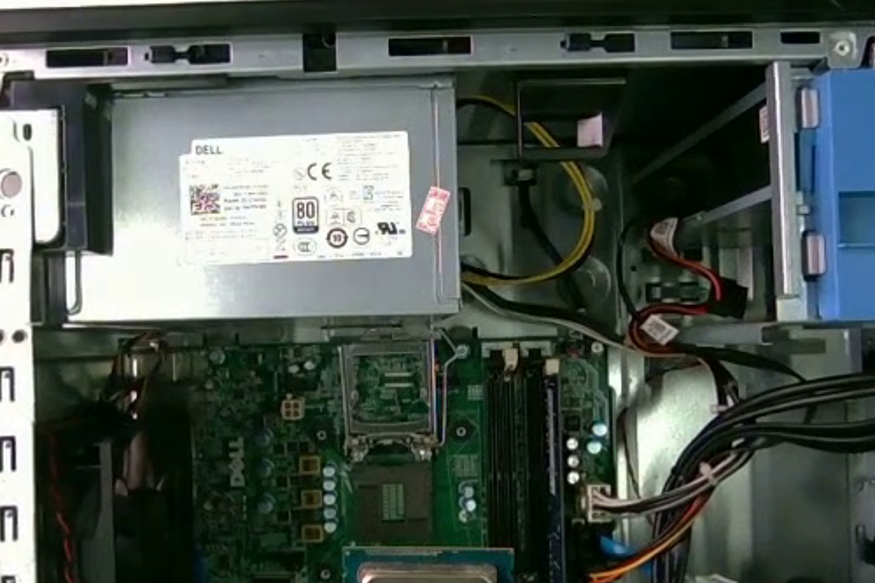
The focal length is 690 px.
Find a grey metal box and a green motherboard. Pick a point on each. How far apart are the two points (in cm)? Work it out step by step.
Grey metal box: at (172, 268), depth ~ 23.3 cm
Green motherboard: at (433, 443), depth ~ 36.9 cm
Gap in the image plane ~ 12.5 cm
Depth gap = 36.9 - 23.3 = 13.6 cm
Distance = sqrt(gap in the image plane**2 + depth gap**2) = sqrt(12.5**2 + 13.6**2) = 18.5 cm
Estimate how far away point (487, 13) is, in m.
0.218
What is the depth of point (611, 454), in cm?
38.1
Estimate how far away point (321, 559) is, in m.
0.372
